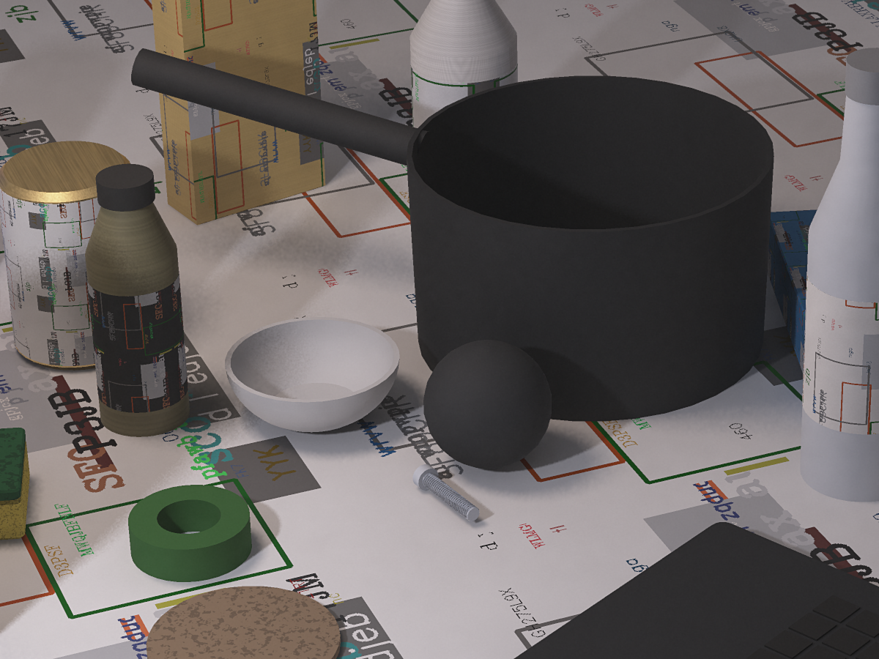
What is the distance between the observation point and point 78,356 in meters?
1.645

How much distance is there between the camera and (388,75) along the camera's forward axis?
2001 mm

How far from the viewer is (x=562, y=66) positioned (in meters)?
2.006

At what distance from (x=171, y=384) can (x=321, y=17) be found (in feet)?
1.877

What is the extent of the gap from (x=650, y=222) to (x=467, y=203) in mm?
111

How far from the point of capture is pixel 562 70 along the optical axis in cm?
199.9

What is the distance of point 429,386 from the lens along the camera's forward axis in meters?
1.531

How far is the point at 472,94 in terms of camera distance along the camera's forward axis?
1.687m

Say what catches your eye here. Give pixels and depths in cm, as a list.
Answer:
- can [52,248]: 161.3 cm
- bottle [135,308]: 155.0 cm

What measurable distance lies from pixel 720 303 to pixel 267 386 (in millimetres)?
250

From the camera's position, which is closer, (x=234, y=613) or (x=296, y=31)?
(x=234, y=613)

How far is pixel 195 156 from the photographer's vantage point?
5.863 feet

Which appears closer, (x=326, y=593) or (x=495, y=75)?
(x=326, y=593)

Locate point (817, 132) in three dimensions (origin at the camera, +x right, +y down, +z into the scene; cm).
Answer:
(24.2, -12.6, 190.1)

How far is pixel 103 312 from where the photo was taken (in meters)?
1.557

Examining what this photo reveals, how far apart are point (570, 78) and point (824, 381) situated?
29.9 centimetres

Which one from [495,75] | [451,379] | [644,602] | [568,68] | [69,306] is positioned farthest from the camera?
[568,68]

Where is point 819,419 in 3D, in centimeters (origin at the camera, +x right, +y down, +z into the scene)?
(19.2, 4.6, 150.0)
